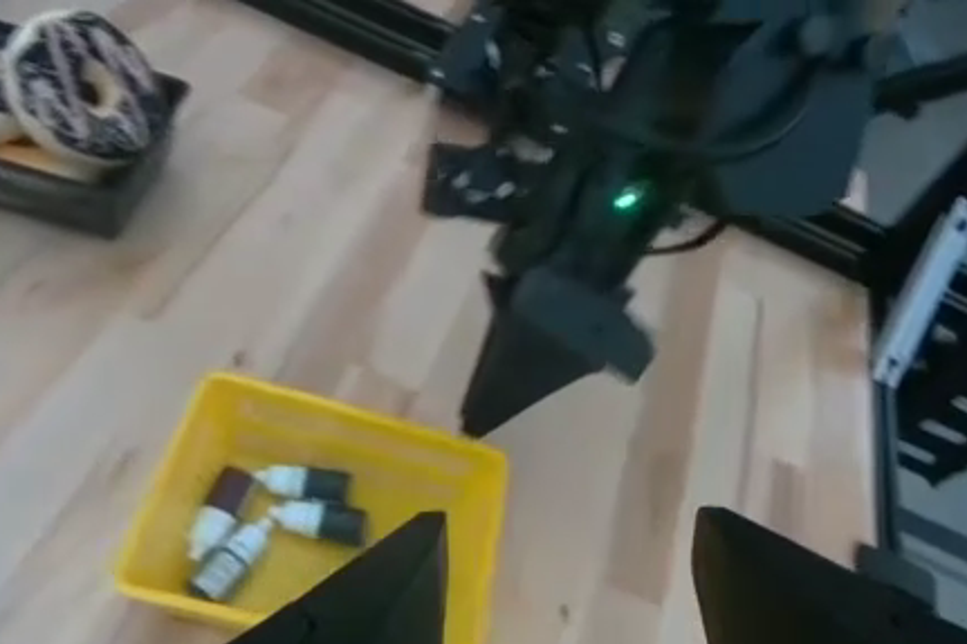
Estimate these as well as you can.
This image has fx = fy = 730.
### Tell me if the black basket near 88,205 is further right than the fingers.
no

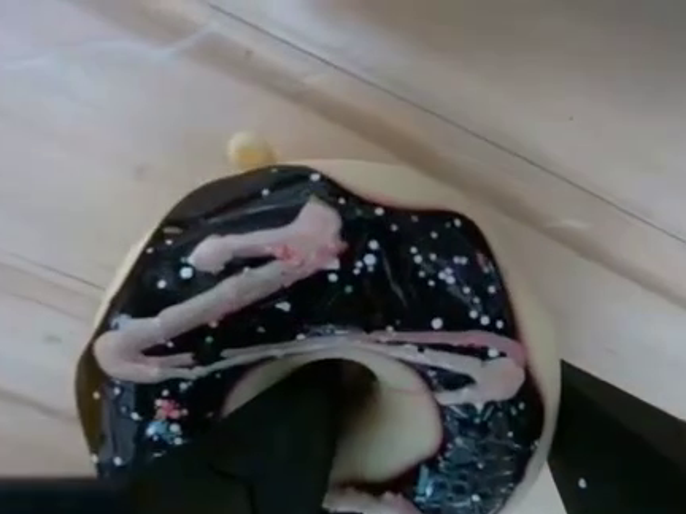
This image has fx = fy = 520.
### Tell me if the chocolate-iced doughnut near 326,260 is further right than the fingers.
no

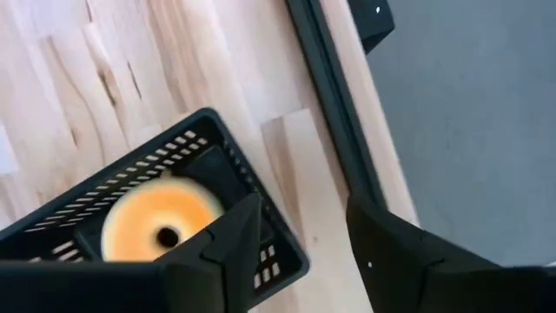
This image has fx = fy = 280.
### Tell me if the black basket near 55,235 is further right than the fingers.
no

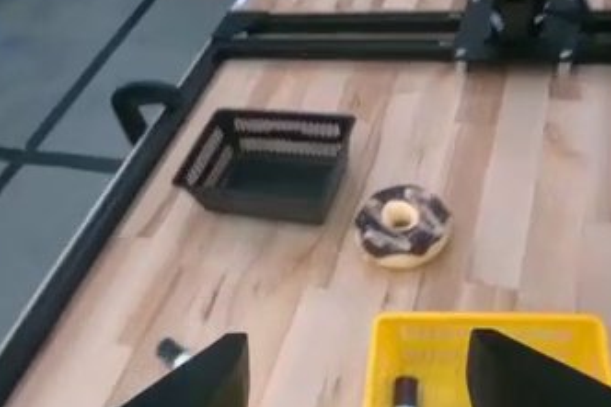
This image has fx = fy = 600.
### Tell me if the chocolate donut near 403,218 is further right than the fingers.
yes

